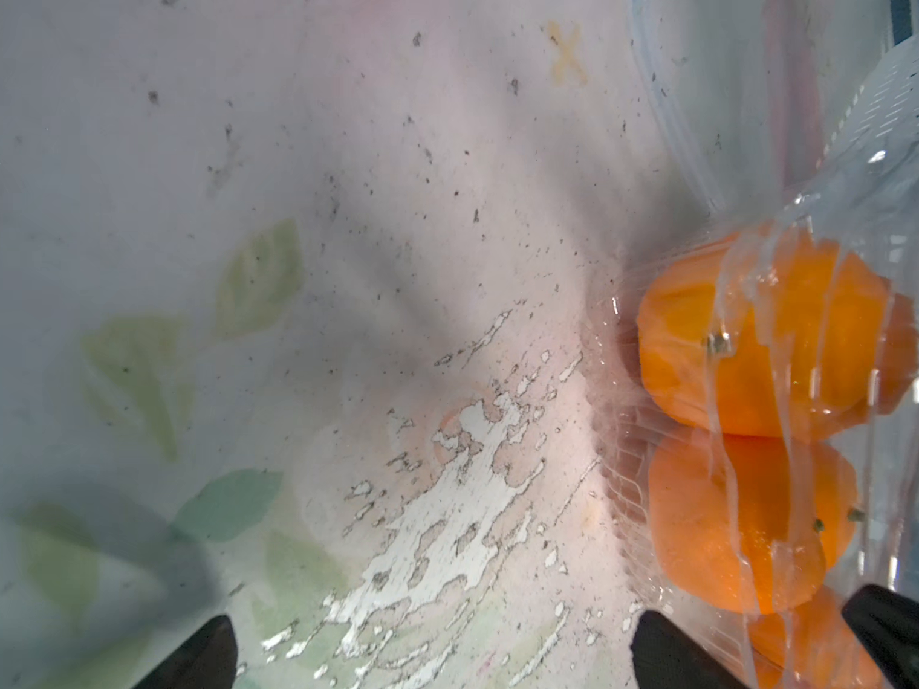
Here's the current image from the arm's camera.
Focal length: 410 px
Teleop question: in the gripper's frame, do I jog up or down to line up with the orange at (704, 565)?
down
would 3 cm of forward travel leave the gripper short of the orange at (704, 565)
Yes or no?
yes
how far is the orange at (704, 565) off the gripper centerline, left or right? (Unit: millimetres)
right by 109 mm
